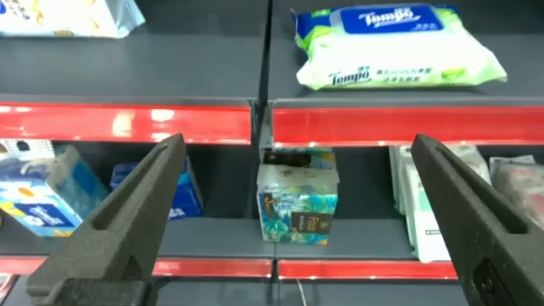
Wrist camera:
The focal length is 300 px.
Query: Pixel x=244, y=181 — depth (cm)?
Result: ~74.6cm
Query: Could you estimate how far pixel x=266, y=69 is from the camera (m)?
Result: ~0.371m
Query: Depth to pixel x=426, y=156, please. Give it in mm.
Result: ~114mm
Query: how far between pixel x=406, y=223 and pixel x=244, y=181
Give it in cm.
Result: ~38.5cm
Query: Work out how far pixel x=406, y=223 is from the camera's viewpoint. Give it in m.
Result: ~0.658m
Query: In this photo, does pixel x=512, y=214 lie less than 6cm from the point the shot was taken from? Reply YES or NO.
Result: NO
